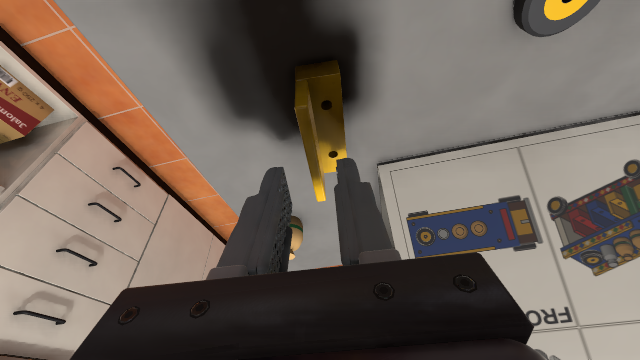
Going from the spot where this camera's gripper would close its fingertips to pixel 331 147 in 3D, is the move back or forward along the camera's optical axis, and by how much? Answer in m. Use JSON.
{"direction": "forward", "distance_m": 0.032}

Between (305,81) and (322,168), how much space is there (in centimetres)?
6.5

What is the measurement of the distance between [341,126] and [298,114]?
48mm

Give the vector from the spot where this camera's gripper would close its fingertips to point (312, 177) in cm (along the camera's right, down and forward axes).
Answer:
(-0.1, -0.4, 1.4)

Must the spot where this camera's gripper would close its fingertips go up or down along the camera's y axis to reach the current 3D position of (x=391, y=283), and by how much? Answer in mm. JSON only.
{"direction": "down", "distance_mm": 22}

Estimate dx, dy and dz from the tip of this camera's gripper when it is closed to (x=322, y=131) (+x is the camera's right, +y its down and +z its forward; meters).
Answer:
(0.006, -0.035, 0.021)

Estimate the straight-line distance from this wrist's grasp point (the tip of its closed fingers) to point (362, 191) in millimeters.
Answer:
48

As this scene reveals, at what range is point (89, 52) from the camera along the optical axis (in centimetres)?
93.6

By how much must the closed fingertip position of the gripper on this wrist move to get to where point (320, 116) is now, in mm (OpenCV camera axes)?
(4, -43, 12)

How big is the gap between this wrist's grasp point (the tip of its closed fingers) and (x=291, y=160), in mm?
70

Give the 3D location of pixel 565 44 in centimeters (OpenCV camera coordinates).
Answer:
(15.0, -8.3, 15.7)

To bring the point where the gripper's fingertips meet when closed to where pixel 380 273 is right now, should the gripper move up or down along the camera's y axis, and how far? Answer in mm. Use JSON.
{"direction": "down", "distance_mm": 21}

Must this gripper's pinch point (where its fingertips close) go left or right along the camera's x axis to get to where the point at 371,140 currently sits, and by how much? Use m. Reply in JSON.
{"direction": "right", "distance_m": 0.045}

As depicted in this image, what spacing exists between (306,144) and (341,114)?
0.036 metres

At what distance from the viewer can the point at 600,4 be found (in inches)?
5.57

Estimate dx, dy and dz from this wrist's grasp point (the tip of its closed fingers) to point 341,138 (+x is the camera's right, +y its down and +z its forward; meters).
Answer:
(0.019, -0.031, 0.026)

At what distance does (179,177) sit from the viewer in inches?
56.77

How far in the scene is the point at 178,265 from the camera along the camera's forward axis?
1.354 meters

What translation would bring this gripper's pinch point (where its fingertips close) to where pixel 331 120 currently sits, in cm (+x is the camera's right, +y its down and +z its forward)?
(1.2, -4.1, 1.5)

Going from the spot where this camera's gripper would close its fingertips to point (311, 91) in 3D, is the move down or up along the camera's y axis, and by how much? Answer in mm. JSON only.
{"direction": "up", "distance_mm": 54}
